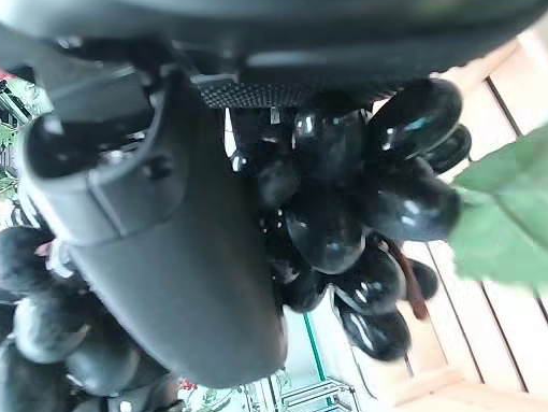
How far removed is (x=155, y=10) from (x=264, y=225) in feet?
0.199

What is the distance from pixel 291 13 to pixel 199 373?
82mm

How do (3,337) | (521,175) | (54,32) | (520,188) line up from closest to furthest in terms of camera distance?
(54,32) → (521,175) → (520,188) → (3,337)

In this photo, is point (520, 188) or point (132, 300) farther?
point (520, 188)

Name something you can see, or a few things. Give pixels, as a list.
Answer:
- green leaf (527, 217)

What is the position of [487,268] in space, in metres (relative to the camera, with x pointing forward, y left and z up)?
(0.101, -0.063, -0.019)

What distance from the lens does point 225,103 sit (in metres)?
0.077

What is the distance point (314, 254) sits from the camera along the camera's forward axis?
0.091 m

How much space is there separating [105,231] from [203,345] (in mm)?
37

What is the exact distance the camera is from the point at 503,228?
96mm

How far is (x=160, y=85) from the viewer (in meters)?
0.057

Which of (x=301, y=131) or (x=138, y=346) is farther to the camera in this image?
(x=138, y=346)

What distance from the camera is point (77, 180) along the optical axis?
5.4 cm

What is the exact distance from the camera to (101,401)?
131 mm

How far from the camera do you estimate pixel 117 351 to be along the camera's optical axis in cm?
12.5

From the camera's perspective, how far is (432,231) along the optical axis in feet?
0.290

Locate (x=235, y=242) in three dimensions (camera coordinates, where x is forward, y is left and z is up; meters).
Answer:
(0.075, 0.009, -0.008)
